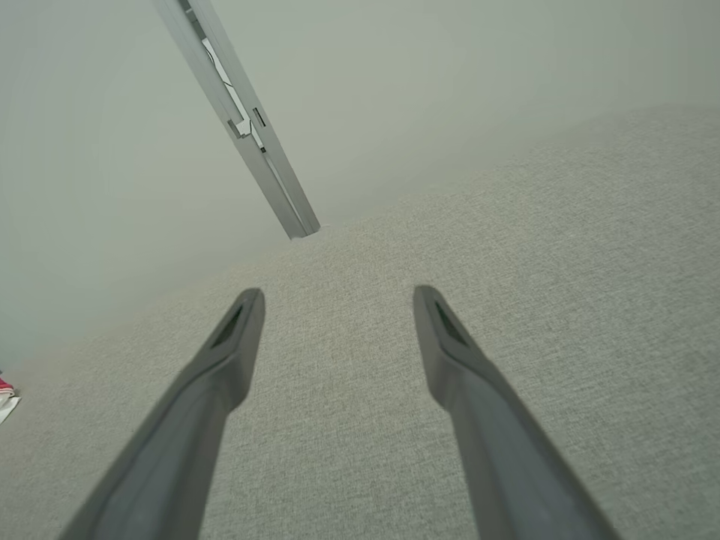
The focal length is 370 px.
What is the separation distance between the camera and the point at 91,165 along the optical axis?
2.214 feet

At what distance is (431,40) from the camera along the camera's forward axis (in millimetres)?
619

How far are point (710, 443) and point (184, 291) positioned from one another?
0.496m

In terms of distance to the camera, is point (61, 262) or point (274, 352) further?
point (61, 262)

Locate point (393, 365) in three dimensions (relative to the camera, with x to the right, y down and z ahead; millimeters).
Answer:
(22, 63, 247)

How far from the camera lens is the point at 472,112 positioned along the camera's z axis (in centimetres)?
68.8

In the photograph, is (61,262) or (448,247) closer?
(448,247)

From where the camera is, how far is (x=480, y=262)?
0.978 ft

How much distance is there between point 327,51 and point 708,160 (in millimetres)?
530

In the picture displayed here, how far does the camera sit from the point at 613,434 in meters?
0.179

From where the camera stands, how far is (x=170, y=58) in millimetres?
595

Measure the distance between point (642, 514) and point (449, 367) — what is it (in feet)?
0.464

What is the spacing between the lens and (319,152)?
0.704 m

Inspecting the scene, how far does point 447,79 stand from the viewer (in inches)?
25.77

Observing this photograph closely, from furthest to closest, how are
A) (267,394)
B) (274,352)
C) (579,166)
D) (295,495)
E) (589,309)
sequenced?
(579,166) > (274,352) > (267,394) > (589,309) > (295,495)

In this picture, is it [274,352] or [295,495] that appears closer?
[295,495]

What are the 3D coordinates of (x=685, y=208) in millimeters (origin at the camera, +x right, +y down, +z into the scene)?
(227, -43, 271)

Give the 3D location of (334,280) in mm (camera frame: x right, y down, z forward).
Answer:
(-24, 10, 350)

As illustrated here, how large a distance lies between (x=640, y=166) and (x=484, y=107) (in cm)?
40.8

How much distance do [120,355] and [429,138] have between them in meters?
0.615

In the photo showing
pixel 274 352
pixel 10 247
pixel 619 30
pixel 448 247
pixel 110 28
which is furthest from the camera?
pixel 10 247

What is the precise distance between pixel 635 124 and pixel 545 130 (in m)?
0.334

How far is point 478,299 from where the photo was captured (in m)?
0.268
